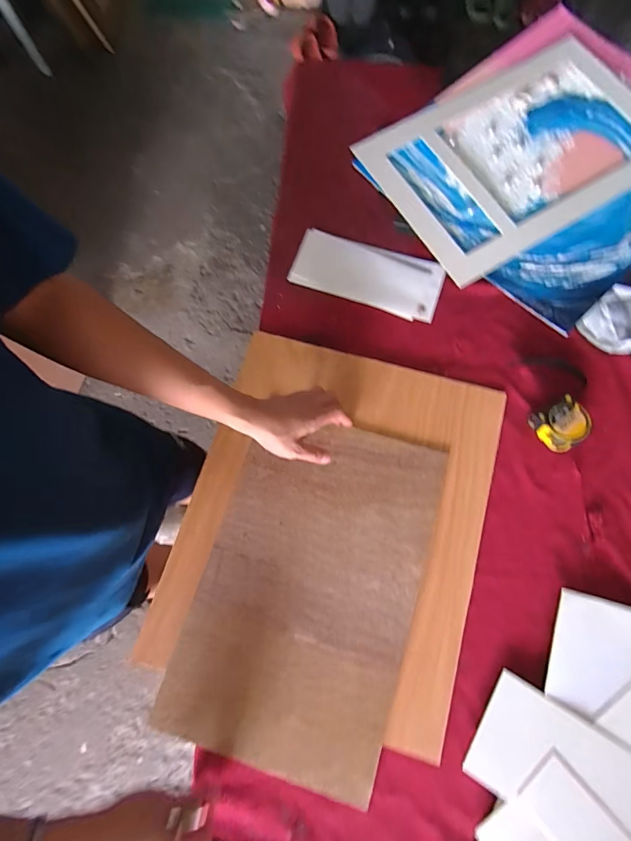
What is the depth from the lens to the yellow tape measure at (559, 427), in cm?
57.5
